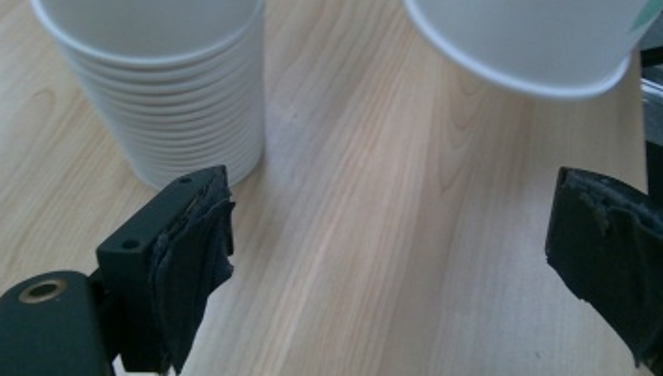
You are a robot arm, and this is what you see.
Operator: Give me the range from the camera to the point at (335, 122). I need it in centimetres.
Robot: It's 23.9 centimetres away.
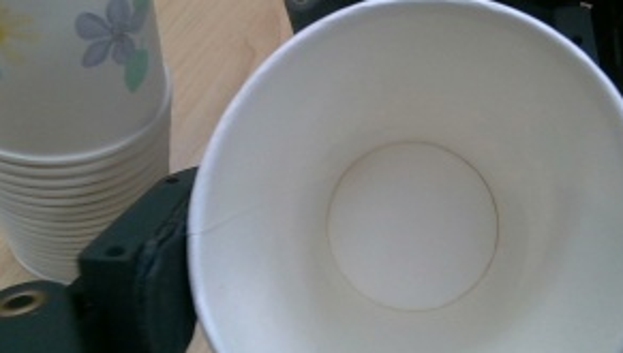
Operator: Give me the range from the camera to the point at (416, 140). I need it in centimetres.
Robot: It's 10.3 centimetres away.
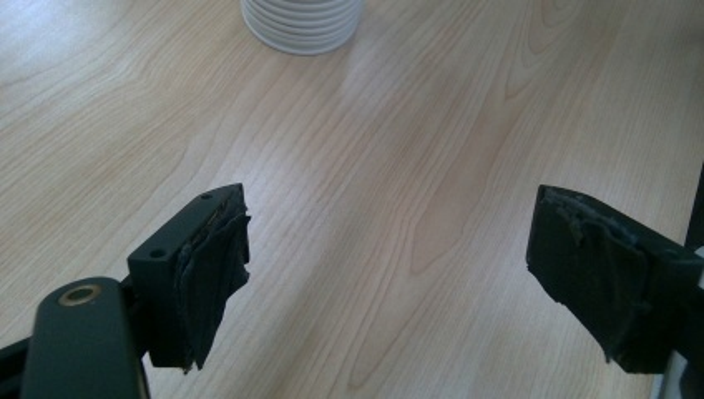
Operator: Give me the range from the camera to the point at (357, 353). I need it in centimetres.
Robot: It's 16.0 centimetres away.
